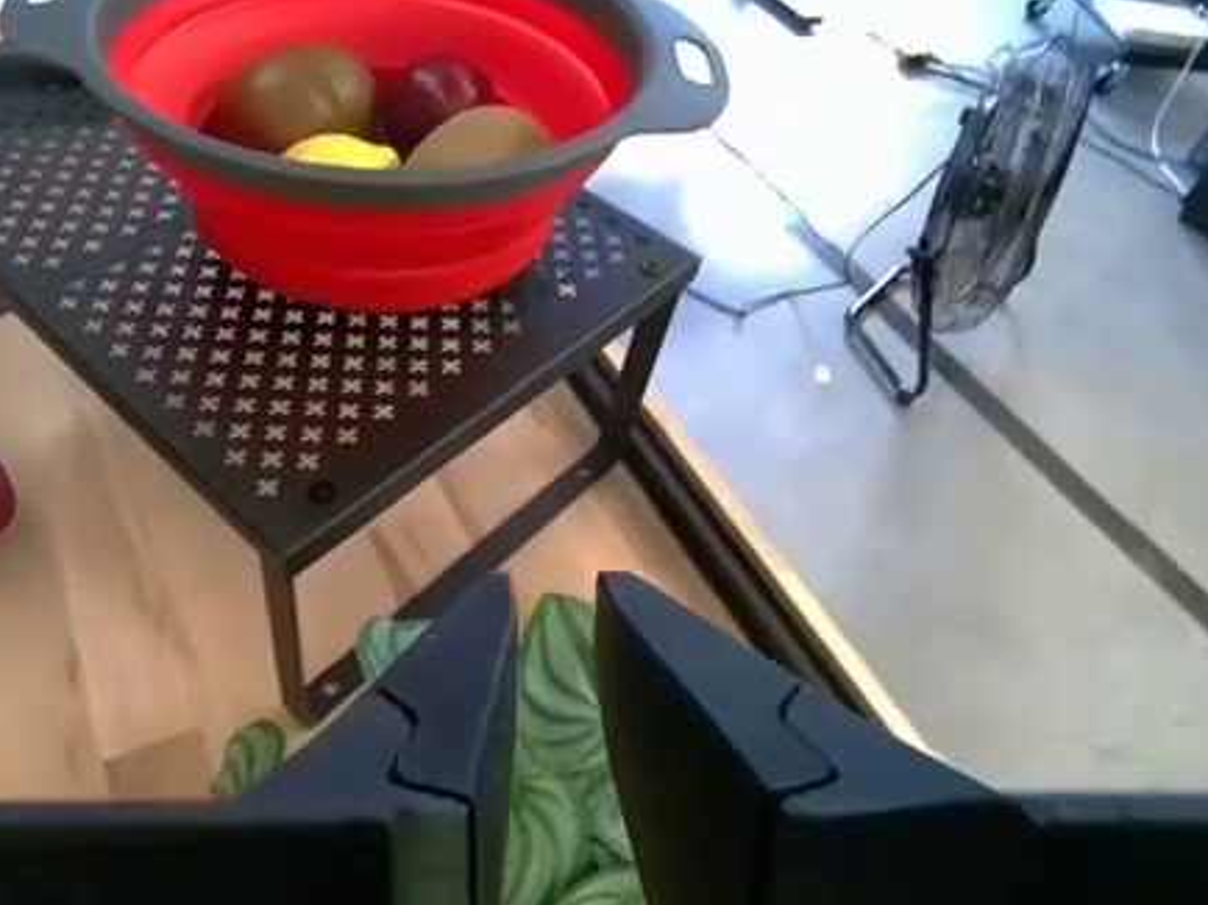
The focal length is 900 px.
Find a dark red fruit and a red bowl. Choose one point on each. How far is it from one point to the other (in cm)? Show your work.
Dark red fruit: pixel (441, 87), depth ~ 35.5 cm
Red bowl: pixel (382, 115), depth ~ 36.4 cm
Offset in the image plane ~ 2.5 cm
Depth offset = 36.4 - 35.5 = 0.9 cm
Total distance = sqrt(offset in the image plane**2 + depth offset**2) = sqrt(2.5**2 + 0.9**2) = 2.7 cm
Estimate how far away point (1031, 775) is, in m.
1.290
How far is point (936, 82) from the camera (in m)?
2.731
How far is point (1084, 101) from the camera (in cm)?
165.2
